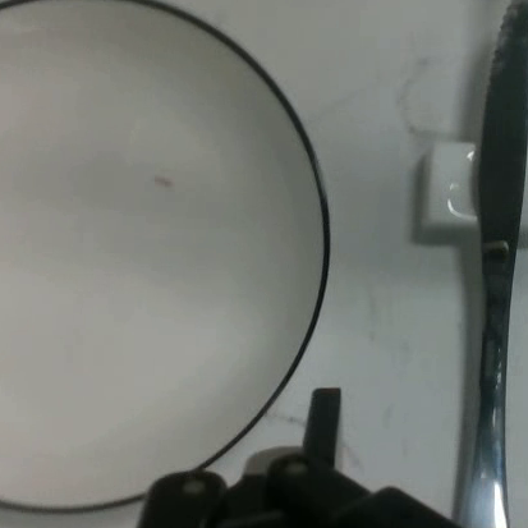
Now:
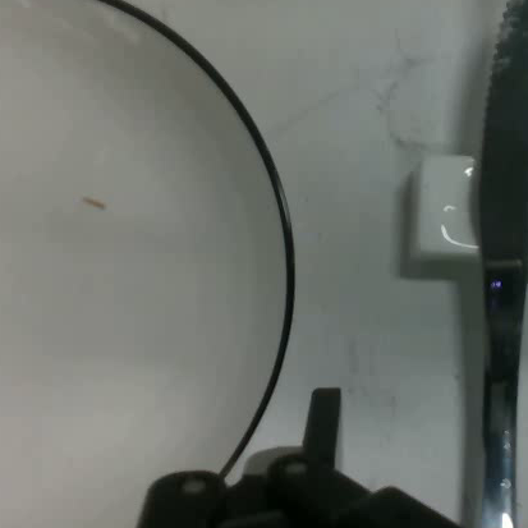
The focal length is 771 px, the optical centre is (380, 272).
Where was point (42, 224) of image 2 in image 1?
[120, 197]
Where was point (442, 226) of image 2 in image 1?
[449, 201]
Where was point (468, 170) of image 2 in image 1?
[470, 154]
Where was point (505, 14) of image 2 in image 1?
[502, 25]
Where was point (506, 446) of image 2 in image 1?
[499, 380]
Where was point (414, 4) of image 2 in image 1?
[427, 14]
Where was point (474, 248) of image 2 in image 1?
[474, 219]
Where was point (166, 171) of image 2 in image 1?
[221, 154]
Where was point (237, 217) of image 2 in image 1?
[279, 193]
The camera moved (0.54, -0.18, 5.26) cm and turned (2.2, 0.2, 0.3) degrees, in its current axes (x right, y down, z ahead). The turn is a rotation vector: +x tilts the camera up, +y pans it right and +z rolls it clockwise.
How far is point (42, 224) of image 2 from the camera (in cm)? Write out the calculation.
Match in image 1: (120, 197)
Lens distortion: small
Without the rotation = (120, 197) rotated by (-2.2, -0.2, -0.3) degrees = (117, 228)
Shift in x = 117 - 42 = 75 px
Pixels from centre = 117 - 380 = -263 px
Depth = (focal length · move right - pixels from centre · move ahead) / shift = (771 · 0.54 - (-263) · 5.26) / 75 = (416.34 - (-1383.38)) / 75 = 1799.72 / 75 = 24.0 cm
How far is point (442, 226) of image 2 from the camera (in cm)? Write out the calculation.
Match in image 1: (449, 201)
Lens distortion: small
Without the rotation = (449, 201) rotated by (-2.2, -0.2, -0.3) degrees = (446, 230)
Shift in x = 446 - 442 = 4 px, too small to triangulate
Estimated depth ≈ 23.0 cm
